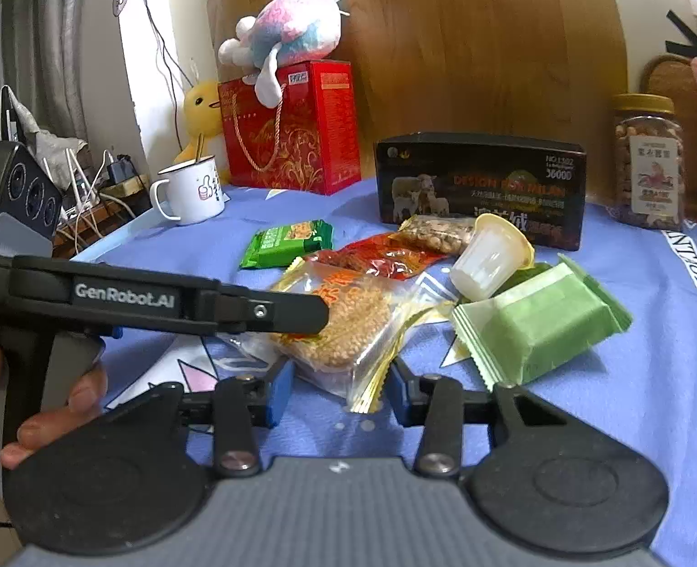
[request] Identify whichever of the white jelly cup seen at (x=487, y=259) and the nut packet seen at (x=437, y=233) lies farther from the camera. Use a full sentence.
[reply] Seen from the camera, of the white jelly cup seen at (x=487, y=259) and the nut packet seen at (x=437, y=233) the further one is the nut packet.
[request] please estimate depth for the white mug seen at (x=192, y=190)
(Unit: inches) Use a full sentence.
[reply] From the lens, the white mug seen at (x=192, y=190) is about 16.7 inches away.
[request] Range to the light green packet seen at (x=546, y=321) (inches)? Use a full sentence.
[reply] The light green packet seen at (x=546, y=321) appears at a camera distance of 5.6 inches.
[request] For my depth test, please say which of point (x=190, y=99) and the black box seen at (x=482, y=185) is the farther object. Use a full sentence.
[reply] Of the pair point (x=190, y=99) and the black box seen at (x=482, y=185), the one farther out is point (x=190, y=99).
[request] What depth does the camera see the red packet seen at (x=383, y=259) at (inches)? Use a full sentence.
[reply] The red packet seen at (x=383, y=259) sits 10.2 inches from the camera.
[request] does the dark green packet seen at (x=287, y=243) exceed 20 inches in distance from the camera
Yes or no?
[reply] No.
